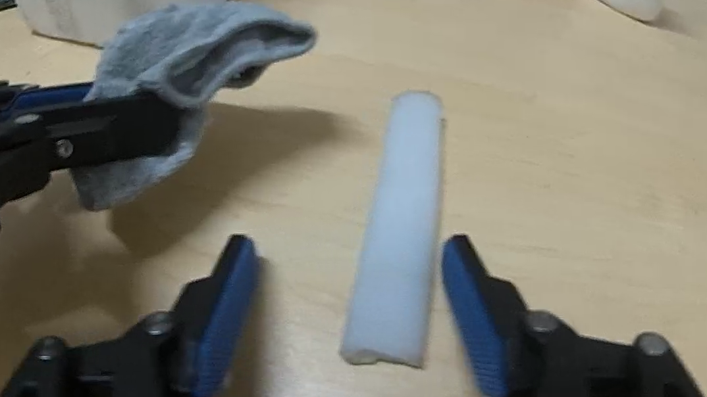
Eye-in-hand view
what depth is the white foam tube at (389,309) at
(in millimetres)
Roughly 107 millimetres from the viewpoint.

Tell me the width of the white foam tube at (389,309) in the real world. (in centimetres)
Probably around 2.3 centimetres.

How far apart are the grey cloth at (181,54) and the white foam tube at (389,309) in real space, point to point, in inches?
It comes to 3.7 inches.

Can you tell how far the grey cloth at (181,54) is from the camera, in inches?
Roughly 4.2 inches.

